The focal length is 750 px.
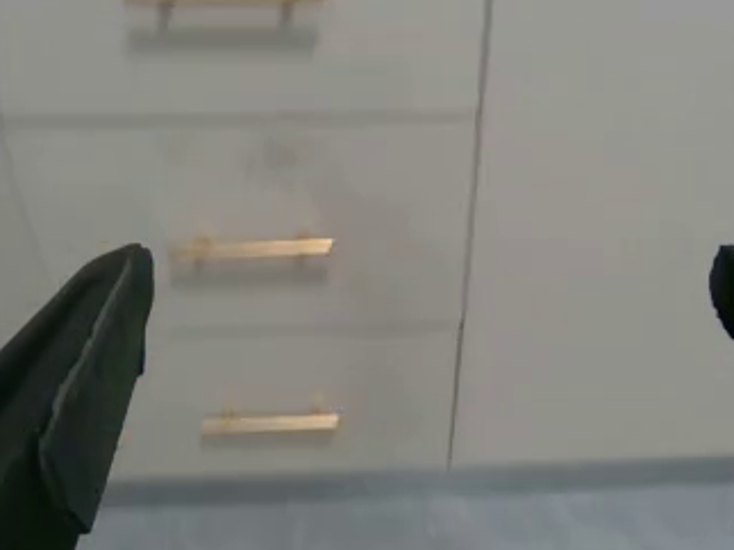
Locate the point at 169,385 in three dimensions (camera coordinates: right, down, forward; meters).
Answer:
(-0.210, 0.119, 0.792)

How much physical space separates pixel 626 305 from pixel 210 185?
432mm

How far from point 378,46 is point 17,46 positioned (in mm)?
283

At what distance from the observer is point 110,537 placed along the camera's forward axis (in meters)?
0.936

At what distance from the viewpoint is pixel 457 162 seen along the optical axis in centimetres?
65.1

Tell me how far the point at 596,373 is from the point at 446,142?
1.106 ft

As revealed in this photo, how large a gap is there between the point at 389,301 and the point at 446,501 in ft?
1.150

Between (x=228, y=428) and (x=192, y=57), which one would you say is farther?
(x=228, y=428)

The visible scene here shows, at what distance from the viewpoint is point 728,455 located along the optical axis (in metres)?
0.907

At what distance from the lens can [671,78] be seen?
61.5 centimetres

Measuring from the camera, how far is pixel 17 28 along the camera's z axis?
0.575m

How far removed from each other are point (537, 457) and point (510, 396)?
4.50 inches

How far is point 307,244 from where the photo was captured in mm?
685

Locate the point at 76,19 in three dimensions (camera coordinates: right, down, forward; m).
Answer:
(-0.223, -0.196, 0.573)

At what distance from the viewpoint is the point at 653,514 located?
3.067 ft

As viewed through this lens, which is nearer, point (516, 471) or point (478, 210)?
point (478, 210)

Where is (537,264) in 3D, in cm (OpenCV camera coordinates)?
(16.7, -0.9, 71.9)

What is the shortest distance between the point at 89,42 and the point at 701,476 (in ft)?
2.933

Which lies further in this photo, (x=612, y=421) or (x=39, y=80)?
(x=612, y=421)

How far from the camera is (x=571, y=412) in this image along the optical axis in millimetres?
844

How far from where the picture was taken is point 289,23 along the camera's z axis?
1.897 feet
